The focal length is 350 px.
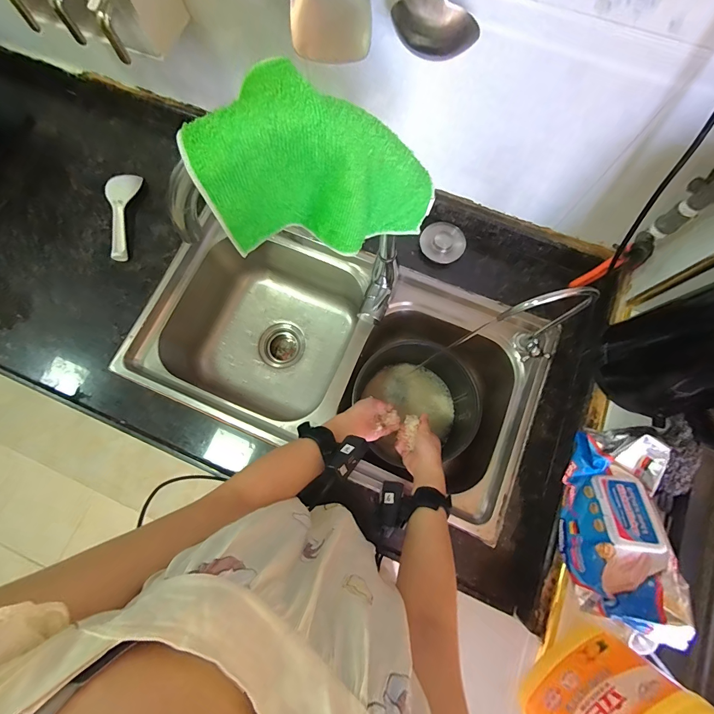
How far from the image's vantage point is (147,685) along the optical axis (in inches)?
6.76

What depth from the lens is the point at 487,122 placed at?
48.5 cm

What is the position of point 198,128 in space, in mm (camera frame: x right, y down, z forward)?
(-117, -169, 259)

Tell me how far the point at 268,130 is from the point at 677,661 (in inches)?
29.37

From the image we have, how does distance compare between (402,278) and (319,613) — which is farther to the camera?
(402,278)

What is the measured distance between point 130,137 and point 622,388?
0.998m

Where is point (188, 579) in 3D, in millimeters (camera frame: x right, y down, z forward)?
(-109, 144, 227)

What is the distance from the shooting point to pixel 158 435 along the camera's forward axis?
1.935ft

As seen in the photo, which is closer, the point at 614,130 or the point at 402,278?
the point at 614,130

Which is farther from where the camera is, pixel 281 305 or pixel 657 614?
pixel 281 305

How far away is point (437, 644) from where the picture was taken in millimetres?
316

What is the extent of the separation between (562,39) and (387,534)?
61.2 centimetres

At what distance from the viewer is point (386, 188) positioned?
0.354 m

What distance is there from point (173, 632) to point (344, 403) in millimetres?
438

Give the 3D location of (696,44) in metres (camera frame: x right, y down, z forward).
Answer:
(0.323, -0.298, 0.334)

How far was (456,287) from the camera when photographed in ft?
2.129

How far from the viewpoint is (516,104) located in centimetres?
44.6

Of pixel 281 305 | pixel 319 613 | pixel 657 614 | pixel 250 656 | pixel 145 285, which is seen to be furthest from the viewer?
pixel 281 305

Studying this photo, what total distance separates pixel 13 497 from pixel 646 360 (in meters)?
1.989

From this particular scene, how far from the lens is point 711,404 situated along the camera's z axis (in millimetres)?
430

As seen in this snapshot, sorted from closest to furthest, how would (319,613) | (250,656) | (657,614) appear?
(250,656) < (319,613) < (657,614)

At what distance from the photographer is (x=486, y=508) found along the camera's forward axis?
57.6 centimetres

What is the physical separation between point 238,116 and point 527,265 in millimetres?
578
